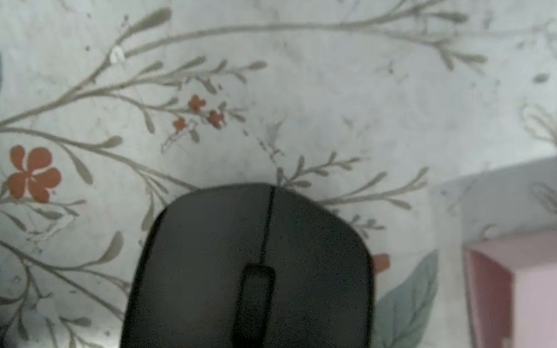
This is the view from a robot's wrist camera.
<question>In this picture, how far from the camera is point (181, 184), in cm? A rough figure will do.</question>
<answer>Point (181, 184) sits about 9cm away.</answer>
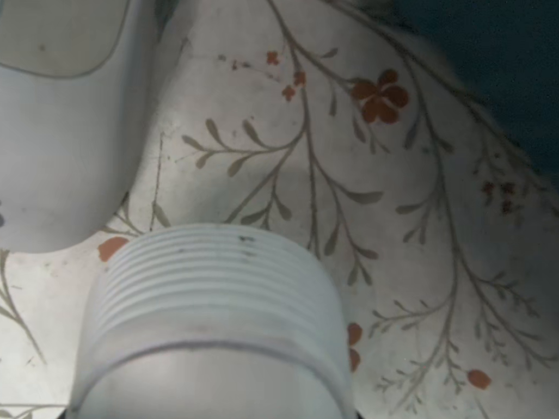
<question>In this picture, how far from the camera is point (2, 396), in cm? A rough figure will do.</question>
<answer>Point (2, 396) sits about 11cm away.</answer>
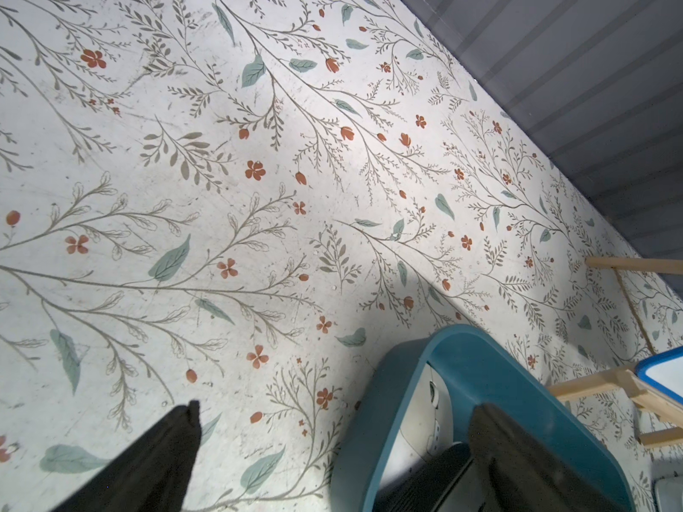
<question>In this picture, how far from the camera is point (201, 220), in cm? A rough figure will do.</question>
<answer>Point (201, 220) sits about 20cm away.</answer>
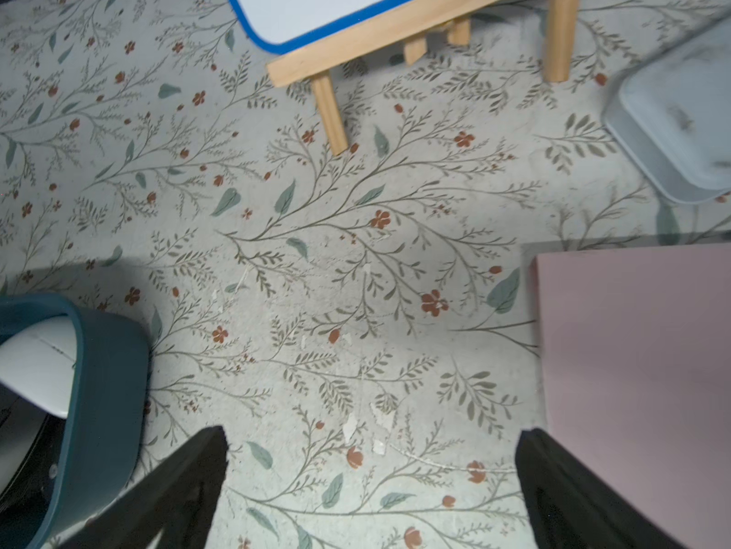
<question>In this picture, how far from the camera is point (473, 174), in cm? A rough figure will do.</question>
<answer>Point (473, 174) sits about 24cm away.</answer>
